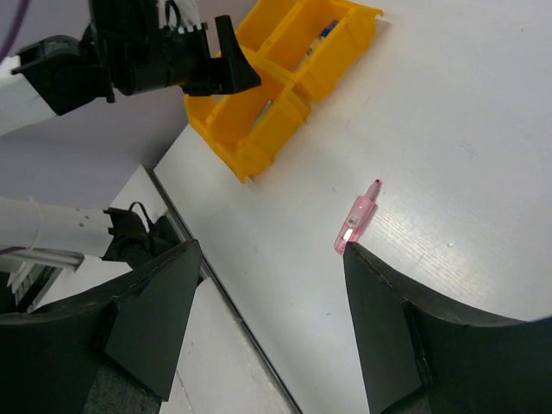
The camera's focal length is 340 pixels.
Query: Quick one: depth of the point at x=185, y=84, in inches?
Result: 19.2
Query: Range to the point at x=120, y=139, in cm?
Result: 76.4
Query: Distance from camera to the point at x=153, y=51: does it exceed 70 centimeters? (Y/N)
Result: N.
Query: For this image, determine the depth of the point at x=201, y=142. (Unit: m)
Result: 0.735
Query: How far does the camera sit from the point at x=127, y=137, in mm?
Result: 771
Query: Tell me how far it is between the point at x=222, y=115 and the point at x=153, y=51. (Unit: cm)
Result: 22.2
